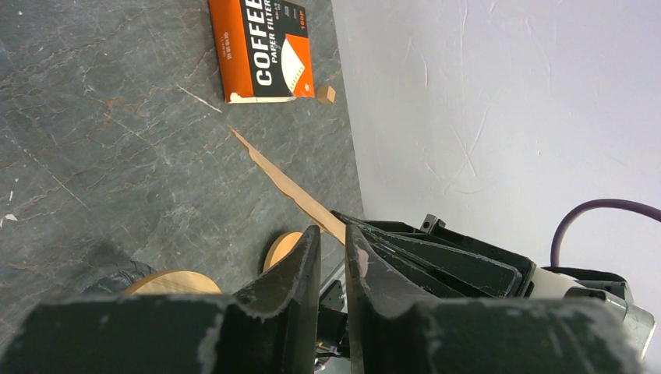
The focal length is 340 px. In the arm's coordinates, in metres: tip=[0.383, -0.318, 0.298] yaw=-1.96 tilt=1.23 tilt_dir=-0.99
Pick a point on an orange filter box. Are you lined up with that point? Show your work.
Orange filter box: at (260, 26)
Where the gripper would land if lowered straight down: (61, 211)
Error right in the picture ≈ 0.183 m
Error up in the picture ≈ 0.223 m
Picture right, in the arm's axes = (cos(yaw), sin(yaw)) = (cos(-1.96), sin(-1.96)) = (-0.379, -0.925)
Picture up, in the arm's axes = (-sin(yaw), cos(yaw)) = (0.925, -0.379)
Move = error right × picture right + error up × picture up = 0.183 × (-0.379, -0.925) + 0.223 × (0.925, -0.379) = (0.137, -0.254) m
Goal = tip + move = (0.383, -0.318) + (0.137, -0.254) = (0.520, -0.572) m
Distance to move = √(0.137² + (-0.254)²) = 0.289 m
Lined up (within 0.02 m)? 0.289 ≥ 0.02, so no
